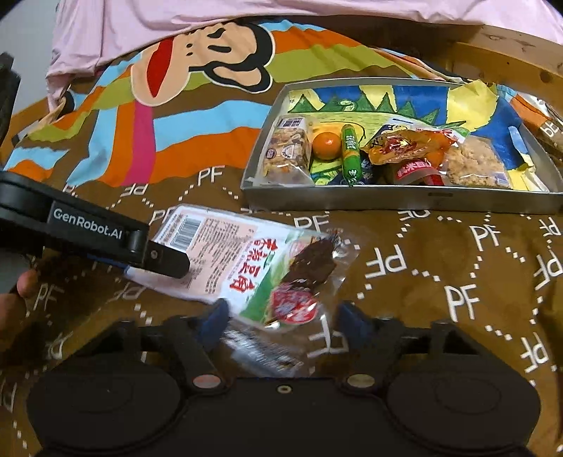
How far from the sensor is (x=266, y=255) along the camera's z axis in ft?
0.67

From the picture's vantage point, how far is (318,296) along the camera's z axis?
0.17 meters

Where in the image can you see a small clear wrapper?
[264,355]

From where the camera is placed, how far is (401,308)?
15.5cm

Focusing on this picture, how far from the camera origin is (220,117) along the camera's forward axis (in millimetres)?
347

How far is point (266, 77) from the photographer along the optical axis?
392 mm

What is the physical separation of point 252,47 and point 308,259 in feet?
1.50

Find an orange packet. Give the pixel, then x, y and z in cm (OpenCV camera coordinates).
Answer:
(408, 146), at (11.8, -9.2, 21.9)

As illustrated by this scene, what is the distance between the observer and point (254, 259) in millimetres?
201

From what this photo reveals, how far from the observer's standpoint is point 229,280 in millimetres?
186

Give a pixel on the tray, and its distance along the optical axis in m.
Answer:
(401,199), 0.213 m

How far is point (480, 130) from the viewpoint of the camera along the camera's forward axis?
27.2cm

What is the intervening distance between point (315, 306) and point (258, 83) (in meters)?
0.39

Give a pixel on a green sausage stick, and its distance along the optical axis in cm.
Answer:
[351, 156], 22.8 cm

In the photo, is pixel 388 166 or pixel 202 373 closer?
pixel 202 373

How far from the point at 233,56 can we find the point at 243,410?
53.2cm

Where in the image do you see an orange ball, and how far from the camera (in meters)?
[326,145], 0.278 meters

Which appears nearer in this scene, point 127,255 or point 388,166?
point 127,255

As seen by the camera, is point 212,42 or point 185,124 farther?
point 212,42

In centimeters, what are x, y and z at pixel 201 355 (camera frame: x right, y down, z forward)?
(-2.4, 3.2, 6.7)

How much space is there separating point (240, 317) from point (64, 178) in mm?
337

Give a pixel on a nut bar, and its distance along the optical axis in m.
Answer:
(287, 151), 0.239 m

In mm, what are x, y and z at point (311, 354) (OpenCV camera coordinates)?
(15, 63, 138)
